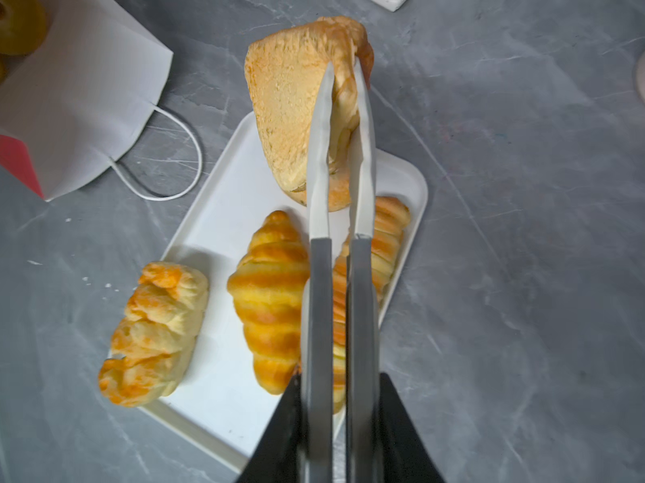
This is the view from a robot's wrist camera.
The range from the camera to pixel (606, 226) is 25.8 cm.
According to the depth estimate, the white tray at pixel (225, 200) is 30.0 cm from the camera.
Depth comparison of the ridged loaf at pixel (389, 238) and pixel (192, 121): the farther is pixel (192, 121).
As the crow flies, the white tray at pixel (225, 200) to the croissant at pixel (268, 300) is 13.0 cm.
